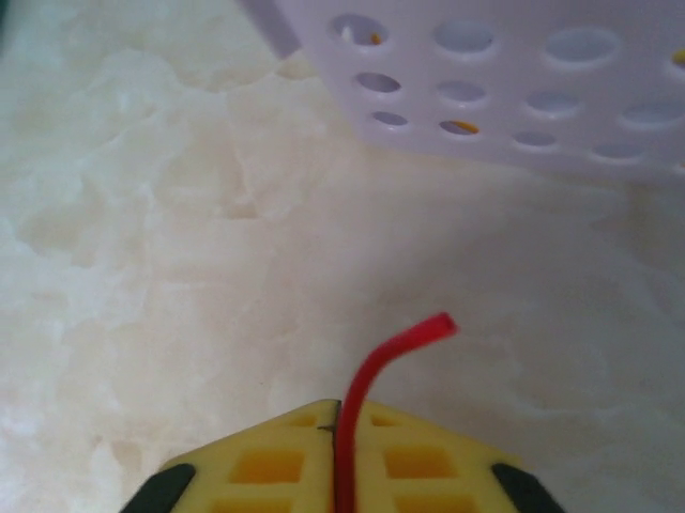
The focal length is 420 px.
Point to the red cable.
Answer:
(412,333)

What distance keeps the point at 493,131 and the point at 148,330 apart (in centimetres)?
10.6

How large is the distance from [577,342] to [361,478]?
0.208ft

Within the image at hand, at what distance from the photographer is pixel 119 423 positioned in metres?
0.120

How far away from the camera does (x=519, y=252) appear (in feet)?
0.335

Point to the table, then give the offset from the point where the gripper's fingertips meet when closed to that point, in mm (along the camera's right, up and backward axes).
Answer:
(161, 214), offset (-56, 50, -35)

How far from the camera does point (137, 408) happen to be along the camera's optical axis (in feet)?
0.392

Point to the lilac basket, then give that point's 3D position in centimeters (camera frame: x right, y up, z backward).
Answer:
(519,66), at (2.5, 2.7, -5.9)

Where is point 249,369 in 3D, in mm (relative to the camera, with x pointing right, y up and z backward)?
(-25, -29, -114)

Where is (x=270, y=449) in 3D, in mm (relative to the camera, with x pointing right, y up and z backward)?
(-12, -32, -71)

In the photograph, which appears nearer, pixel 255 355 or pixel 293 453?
pixel 293 453

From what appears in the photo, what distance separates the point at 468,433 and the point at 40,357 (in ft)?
0.422

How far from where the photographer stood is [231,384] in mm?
114

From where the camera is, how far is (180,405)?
0.383ft

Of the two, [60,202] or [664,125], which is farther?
[60,202]

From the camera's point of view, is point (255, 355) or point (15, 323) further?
point (15, 323)

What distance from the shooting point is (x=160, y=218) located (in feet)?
0.420

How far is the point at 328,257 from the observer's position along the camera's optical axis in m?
0.113

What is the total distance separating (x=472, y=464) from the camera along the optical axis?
0.210ft

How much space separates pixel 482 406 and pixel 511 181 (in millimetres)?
56
